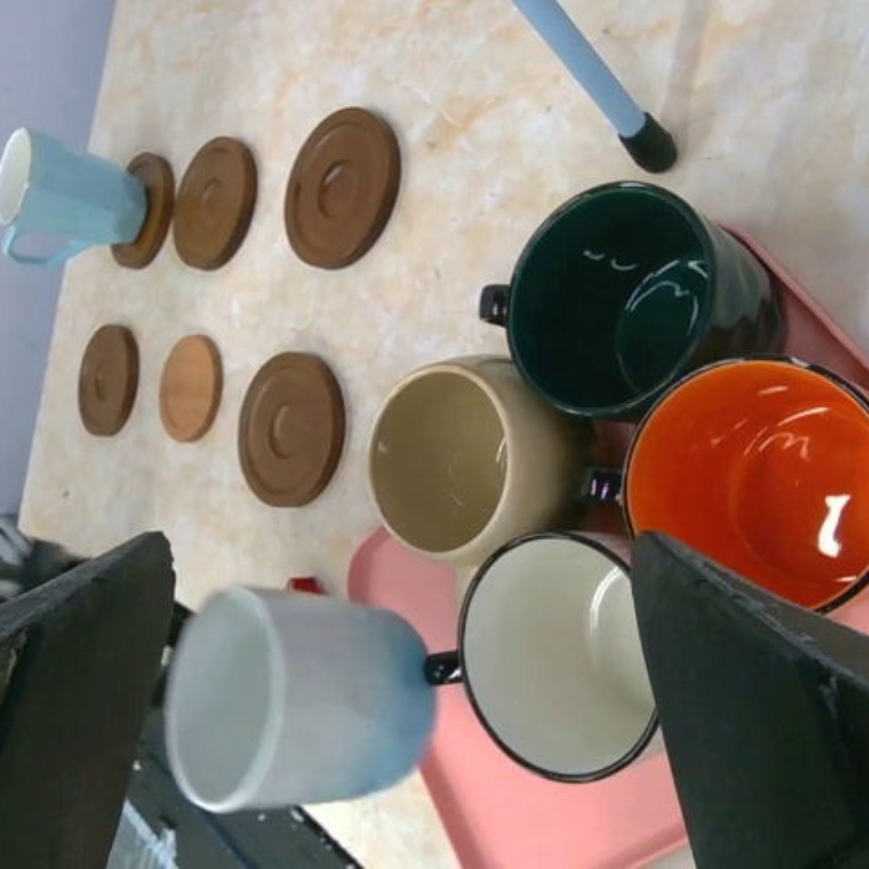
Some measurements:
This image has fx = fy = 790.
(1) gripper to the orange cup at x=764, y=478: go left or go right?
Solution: Right.
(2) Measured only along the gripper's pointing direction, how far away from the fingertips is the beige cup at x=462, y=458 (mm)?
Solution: 158 millimeters.
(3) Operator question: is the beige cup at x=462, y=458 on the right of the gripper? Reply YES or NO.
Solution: YES.
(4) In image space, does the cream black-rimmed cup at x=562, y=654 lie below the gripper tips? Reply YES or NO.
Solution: YES.
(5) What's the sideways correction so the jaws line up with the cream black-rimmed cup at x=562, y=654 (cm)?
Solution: Right: 5.9 centimeters.
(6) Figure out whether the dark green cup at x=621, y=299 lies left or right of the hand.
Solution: Right.
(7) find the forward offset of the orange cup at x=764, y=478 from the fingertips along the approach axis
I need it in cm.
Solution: 11.1 centimeters.
